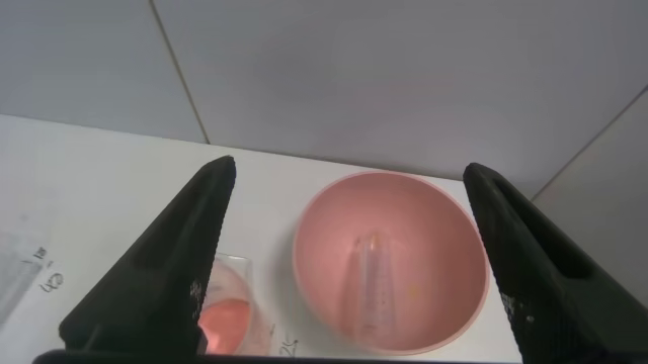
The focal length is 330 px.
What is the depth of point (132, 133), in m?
0.420
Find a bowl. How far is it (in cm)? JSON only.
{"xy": [388, 202], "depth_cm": 31.3}
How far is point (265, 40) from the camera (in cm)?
27.7
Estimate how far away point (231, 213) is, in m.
0.354
